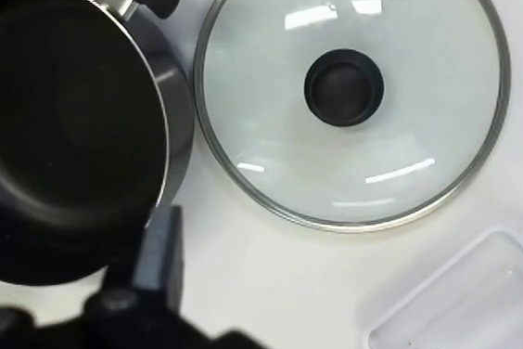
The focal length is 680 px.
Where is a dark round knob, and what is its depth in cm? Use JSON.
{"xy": [342, 82], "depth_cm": 50.9}
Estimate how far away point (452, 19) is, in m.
0.53
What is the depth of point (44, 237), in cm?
61.6
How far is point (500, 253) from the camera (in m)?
0.56
